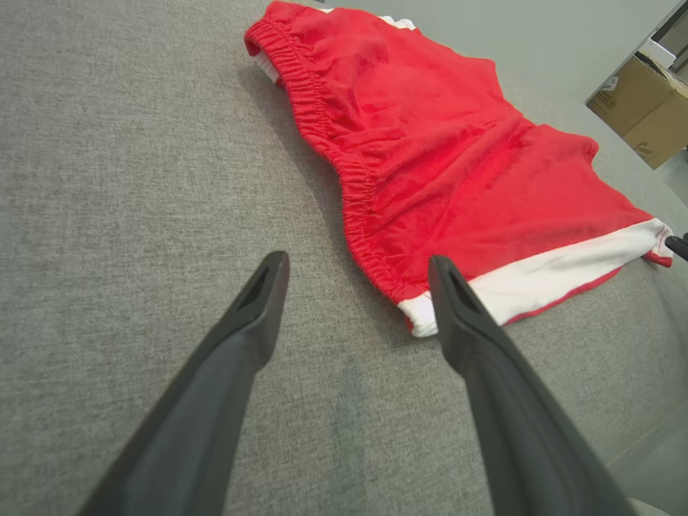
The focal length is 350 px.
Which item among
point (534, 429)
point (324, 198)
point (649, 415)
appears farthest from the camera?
point (649, 415)

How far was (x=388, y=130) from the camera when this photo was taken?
18.1cm

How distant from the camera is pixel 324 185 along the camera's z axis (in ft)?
0.561

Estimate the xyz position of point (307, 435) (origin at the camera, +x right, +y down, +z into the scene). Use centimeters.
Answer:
(-1.2, 5.7, 11.5)

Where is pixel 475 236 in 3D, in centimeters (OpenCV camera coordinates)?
(7.0, -1.1, 18.7)

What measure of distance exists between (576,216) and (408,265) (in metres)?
0.144

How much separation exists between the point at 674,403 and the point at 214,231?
1.005 ft

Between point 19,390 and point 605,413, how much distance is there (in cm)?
25.3

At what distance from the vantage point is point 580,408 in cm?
17.8

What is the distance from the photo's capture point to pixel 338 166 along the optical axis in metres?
0.158

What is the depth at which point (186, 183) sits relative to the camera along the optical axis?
14.0 centimetres

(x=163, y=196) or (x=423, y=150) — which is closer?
(x=163, y=196)

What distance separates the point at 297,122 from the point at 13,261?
12.0 centimetres

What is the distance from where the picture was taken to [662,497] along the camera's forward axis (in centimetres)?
54.7

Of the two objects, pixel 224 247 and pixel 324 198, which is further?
pixel 324 198

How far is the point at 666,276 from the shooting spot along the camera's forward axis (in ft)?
0.957

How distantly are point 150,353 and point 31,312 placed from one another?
0.115 ft

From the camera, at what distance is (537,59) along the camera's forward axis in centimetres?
81.7

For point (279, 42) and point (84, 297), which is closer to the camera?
point (84, 297)

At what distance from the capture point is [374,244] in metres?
0.163

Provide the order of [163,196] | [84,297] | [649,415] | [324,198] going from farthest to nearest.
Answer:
[649,415] → [324,198] → [163,196] → [84,297]

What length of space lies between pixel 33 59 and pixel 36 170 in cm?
6.4

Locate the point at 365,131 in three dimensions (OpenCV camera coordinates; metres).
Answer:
(0.011, -0.064, 0.175)
